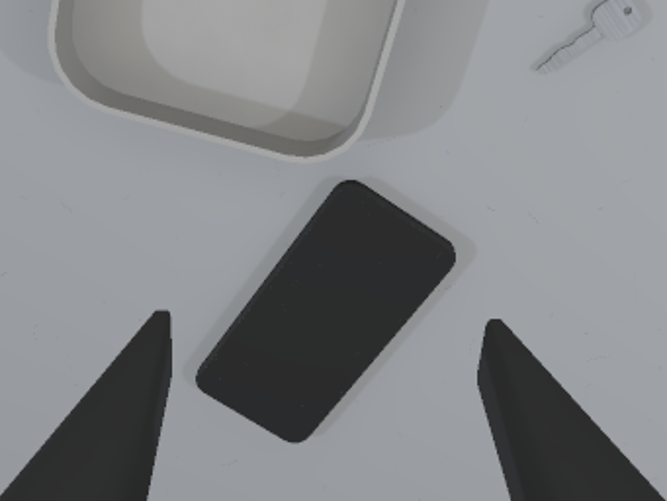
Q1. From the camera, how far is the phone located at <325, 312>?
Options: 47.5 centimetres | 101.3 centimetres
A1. 47.5 centimetres

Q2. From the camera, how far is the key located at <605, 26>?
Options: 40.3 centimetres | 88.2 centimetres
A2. 40.3 centimetres

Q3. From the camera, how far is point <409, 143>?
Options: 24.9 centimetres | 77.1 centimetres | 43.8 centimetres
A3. 43.8 centimetres

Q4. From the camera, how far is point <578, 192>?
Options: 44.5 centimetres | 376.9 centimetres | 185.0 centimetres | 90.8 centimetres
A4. 44.5 centimetres

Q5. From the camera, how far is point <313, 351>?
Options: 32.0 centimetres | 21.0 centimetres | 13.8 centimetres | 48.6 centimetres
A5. 48.6 centimetres

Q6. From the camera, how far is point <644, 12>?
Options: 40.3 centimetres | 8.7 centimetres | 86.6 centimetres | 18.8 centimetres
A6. 40.3 centimetres

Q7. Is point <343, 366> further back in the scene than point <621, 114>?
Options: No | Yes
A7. Yes

